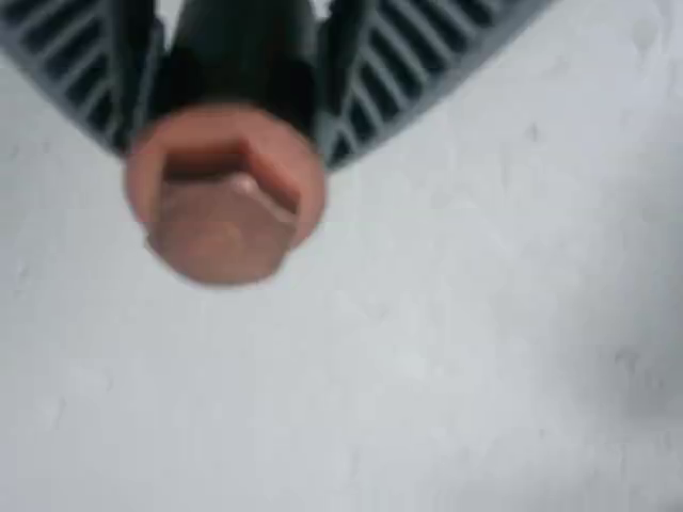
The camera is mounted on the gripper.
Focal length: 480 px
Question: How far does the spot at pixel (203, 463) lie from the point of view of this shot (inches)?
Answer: 9.6 inches, roughly.

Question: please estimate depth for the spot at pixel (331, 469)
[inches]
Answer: It's about 9.5 inches away.

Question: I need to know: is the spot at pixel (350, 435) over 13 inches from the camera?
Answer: No.

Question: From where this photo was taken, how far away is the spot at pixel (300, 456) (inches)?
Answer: Close to 9.6 inches.

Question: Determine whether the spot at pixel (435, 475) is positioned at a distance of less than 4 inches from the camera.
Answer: No.

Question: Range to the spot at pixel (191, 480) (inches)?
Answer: Approximately 9.5 inches.

